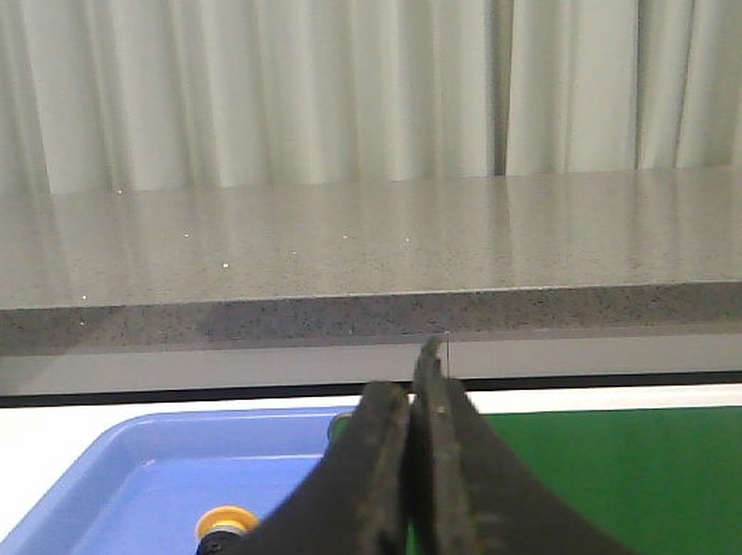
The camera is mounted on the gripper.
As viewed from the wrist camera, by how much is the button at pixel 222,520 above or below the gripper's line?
20.9 cm down
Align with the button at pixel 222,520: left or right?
left
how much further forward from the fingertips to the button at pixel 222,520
23.7 cm
